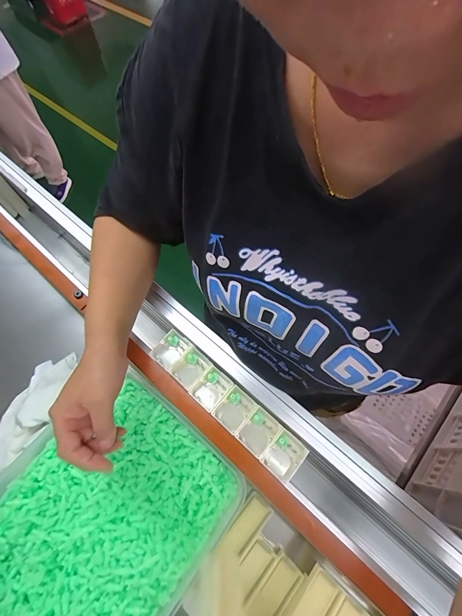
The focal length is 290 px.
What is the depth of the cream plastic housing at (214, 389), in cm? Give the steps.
Opposite edges: (223, 374), (198, 402)
Actual span ≈ 4.5 cm
Apparent span = √((223 − 198)² + (402 − 374)²) = 38 px
Depth = focal length × actual span / apparent span = 290 × 4.5 / 38 = 34.3 cm
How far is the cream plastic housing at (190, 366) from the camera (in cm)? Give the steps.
Opposite edges: (177, 380), (203, 355)
Actual span ≈ 4.5 cm
Apparent span = √((203 − 177)² + (380 − 355)²) = 36 px
Depth = focal length × actual span / apparent span = 290 × 4.5 / 36 = 36.2 cm
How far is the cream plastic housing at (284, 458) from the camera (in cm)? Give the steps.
Opposite edges: (298, 440), (272, 472)
Actual span ≈ 4.6 cm
Apparent span = √((298 − 272)² + (472 − 440)²) = 41 px
Depth = focal length × actual span / apparent span = 290 × 4.6 / 41 = 32.5 cm
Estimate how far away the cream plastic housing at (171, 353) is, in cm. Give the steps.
Opposite edges: (181, 336), (159, 363)
Actual span ≈ 4.6 cm
Apparent span = √((181 − 159)² + (363 − 336)²) = 35 px
Depth = focal length × actual span / apparent span = 290 × 4.6 / 35 = 38.1 cm
